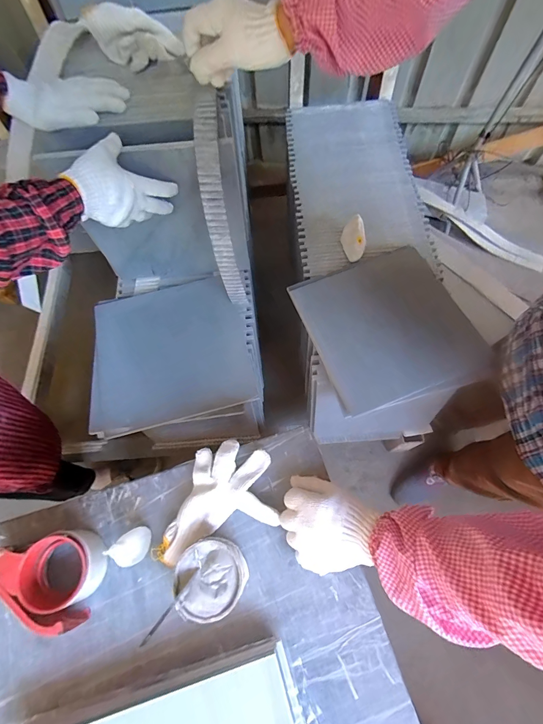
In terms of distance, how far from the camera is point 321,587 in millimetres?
408

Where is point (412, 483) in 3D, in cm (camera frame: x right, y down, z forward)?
(42.5, 36.9, 99.9)

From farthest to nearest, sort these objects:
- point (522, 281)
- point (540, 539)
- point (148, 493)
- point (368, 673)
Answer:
point (522, 281)
point (148, 493)
point (368, 673)
point (540, 539)

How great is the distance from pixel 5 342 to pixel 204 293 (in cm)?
91.7

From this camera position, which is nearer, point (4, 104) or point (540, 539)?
point (540, 539)

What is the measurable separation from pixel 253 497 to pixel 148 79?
28.06 inches

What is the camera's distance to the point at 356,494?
99.2 centimetres

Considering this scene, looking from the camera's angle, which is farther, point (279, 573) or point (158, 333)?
point (158, 333)

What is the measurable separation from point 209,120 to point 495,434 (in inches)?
39.16

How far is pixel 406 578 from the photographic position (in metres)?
0.326

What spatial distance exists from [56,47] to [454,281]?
148.0 cm

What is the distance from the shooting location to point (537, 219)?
1.452 metres

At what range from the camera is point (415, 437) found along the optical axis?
0.926 metres

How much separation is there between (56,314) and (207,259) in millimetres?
813

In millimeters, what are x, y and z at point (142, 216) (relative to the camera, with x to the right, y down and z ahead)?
(-214, -240, 555)

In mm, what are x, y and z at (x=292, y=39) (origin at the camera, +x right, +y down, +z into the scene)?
(25, -391, 416)

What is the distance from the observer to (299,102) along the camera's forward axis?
41.48 inches

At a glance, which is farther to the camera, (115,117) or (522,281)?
(522,281)

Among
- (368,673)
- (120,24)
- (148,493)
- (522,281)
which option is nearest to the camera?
(368,673)

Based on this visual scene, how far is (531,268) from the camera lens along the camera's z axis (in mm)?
1411

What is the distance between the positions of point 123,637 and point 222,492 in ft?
0.677

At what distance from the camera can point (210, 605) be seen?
1.217 feet

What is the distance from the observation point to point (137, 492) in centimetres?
46.6
